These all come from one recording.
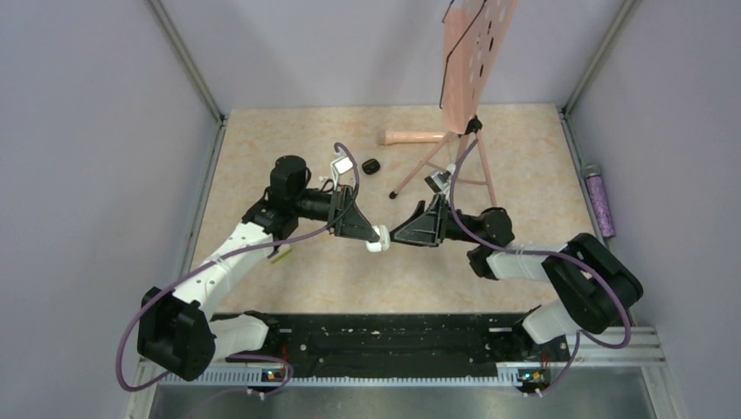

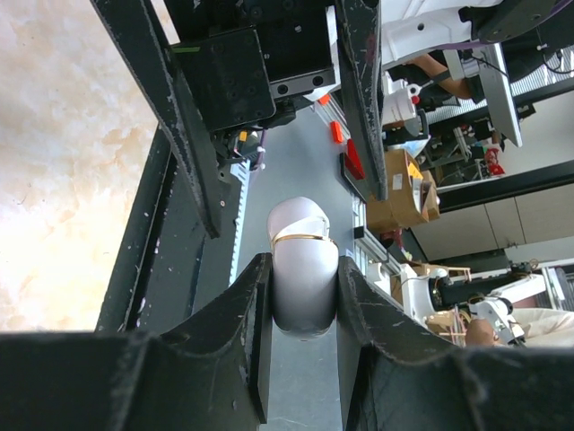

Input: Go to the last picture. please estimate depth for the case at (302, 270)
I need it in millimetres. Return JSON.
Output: {"estimate_mm": 121}
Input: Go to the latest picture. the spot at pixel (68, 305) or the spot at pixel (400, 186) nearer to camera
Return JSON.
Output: {"estimate": "spot at pixel (68, 305)"}
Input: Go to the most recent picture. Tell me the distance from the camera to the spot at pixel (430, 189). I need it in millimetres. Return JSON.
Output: {"estimate_mm": 3622}
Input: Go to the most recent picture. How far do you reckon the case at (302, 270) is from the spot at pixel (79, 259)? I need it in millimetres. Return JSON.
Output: {"estimate_mm": 294}
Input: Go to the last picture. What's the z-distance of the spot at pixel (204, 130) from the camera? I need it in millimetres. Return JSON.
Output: {"estimate_mm": 183}
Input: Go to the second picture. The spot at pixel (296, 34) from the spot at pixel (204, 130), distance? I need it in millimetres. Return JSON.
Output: {"estimate_mm": 68}
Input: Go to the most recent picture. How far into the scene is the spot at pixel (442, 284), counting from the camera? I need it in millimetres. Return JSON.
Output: {"estimate_mm": 1051}
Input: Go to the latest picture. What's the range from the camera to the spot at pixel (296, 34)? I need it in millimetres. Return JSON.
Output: {"estimate_mm": 195}
